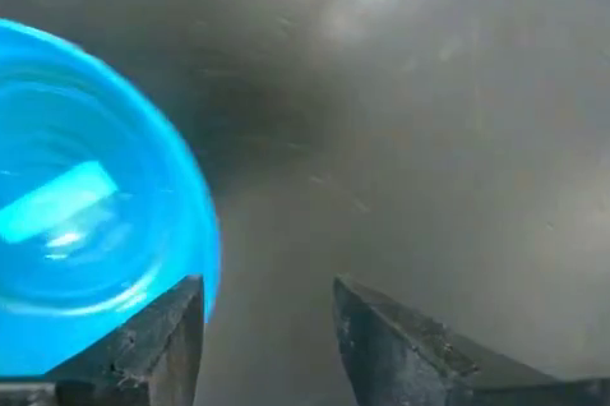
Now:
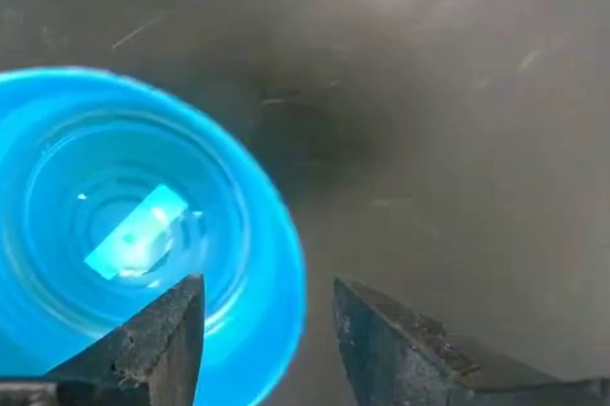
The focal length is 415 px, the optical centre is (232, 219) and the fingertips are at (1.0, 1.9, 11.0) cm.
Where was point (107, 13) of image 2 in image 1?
out of view
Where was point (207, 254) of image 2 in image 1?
[129, 229]
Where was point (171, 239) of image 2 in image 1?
[98, 212]
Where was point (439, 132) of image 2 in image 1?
[368, 113]
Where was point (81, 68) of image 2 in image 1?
out of view
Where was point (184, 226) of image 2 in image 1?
[111, 200]
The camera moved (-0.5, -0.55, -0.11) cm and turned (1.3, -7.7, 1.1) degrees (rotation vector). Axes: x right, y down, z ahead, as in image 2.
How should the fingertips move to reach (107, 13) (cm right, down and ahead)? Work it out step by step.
In image 1: out of view, so can't triangulate
Depth by eye ≈ 12.8 cm
Right of the camera = (x − centre x) × depth ÷ focal length = (107 − 232) × 12.8 ÷ 415 = -3.9 cm
Down from the camera = (y − centre y) × depth ÷ focal length = (13 − 219) × 12.8 ÷ 415 = -6.4 cm
From the fingertips = (right, down, depth) − fingertips = (-3.9, -6.4, 12.8) − (1.0, 1.9, 11.0) = (-4.9, -8.3, 1.8) cm
If I closed now, would that point be between the fingertips? no
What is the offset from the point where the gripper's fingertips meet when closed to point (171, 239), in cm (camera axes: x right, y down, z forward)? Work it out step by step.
In image 1: (98, 212)
Lens distortion: small
Without the rotation = (98, 212) rotated by (-1.3, 7.7, -1.1) degrees = (157, 223)
Parallax in y = 223 − 239 = -16 px
Pixels from centre = 223 − 219 = 4 px
Depth = (focal length × move down − pixels from centre × move ahead) ÷ parallax = (415 × (-0.55) − 4 × (-0.11)) ÷ (-16) = (-228.25 − (-0.44)) ÷ (-16) = -227.81 ÷ (-16) = 14.2 cm
Right of the camera = (x − centre x) × depth ÷ focal length = (171 − 232) × 14.2 ÷ 415 = -2.1 cm
Down from the camera = (y − centre y) × depth ÷ focal length = (239 − 219) × 14.2 ÷ 415 = 0.7 cm
From the fingertips = (right, down, depth) − fingertips = (-2.1, 0.7, 14.2) − (1.0, 1.9, 11.0) = (-3.1, -1.2, 3.2) cm
If I closed now, would that point be between the fingertips? no
